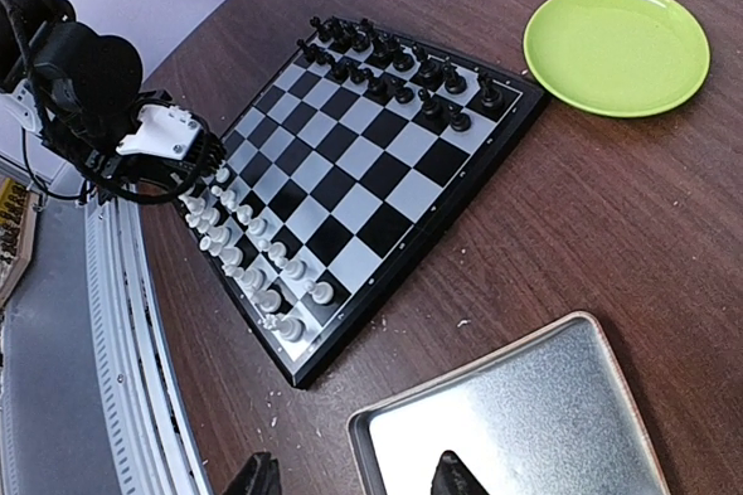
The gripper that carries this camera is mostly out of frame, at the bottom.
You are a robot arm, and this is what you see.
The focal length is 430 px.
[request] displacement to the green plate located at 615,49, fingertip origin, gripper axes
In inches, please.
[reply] Head 8.2 in right, 4.7 in up and 9.5 in forward.
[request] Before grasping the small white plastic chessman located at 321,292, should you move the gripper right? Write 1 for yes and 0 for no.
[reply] 0
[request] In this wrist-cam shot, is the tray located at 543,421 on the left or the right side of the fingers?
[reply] Right, no doubt.
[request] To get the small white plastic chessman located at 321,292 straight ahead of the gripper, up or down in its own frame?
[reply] To aim directly at the small white plastic chessman located at 321,292, the end effector must shift, in its own frame, down.
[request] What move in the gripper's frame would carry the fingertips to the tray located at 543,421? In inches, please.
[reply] Using the gripper's own axes, the move from the fingertips to the tray located at 543,421 is 4.4 in right, 3.6 in down and 3.6 in forward.
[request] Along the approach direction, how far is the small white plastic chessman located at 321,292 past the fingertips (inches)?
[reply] Approximately 7.8 in.
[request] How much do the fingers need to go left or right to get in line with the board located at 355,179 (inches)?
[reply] Approximately 0.2 in right.
